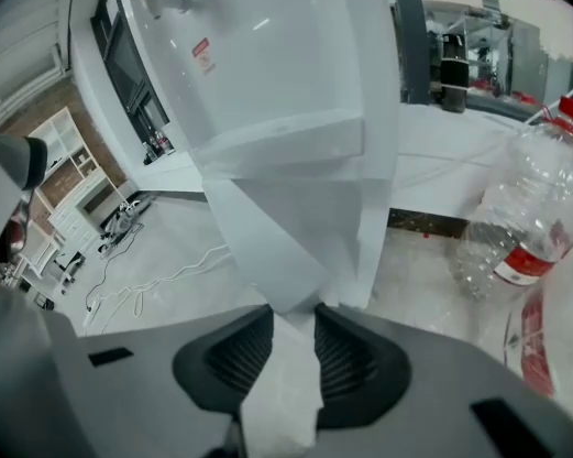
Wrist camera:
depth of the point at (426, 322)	31.8 cm
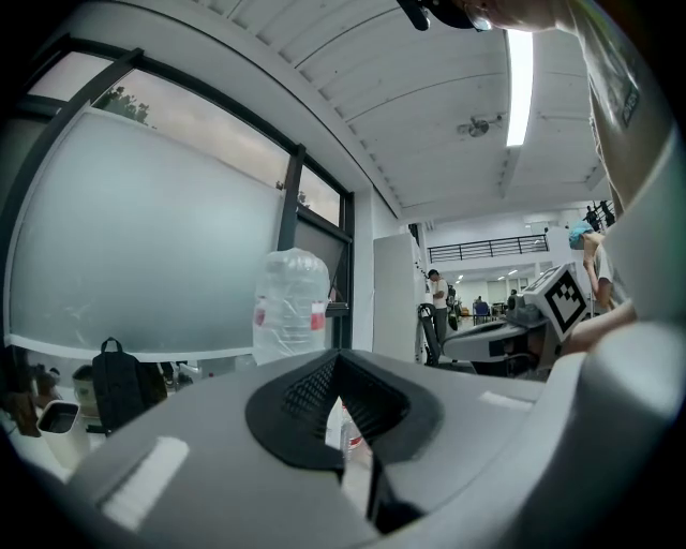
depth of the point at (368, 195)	198.1 cm
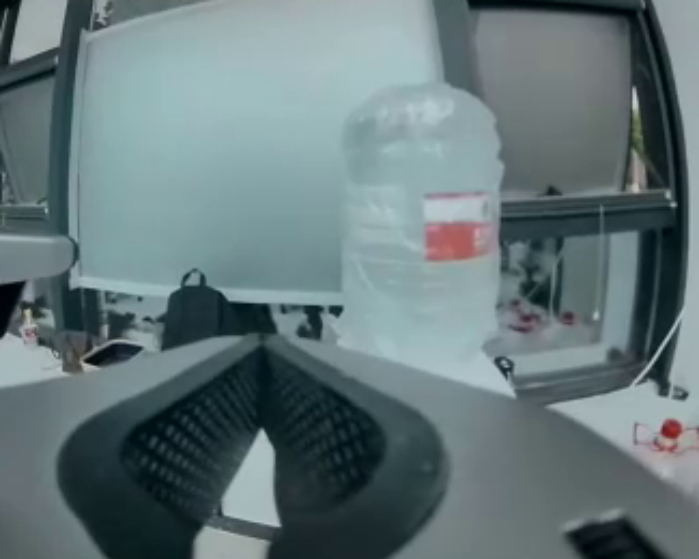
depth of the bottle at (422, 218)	46.5 cm
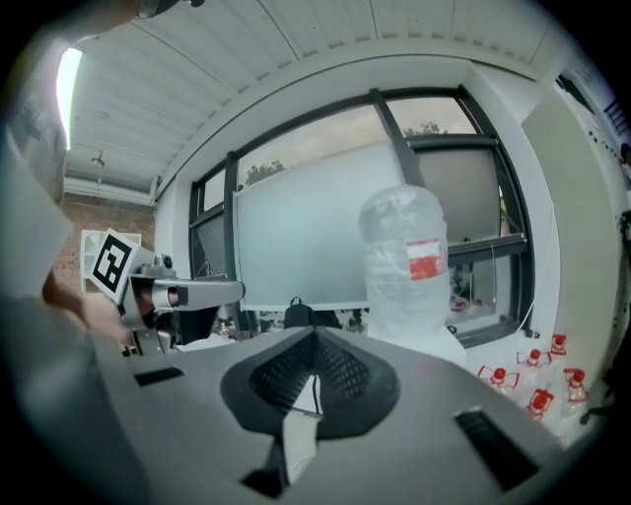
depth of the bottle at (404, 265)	34.7 cm
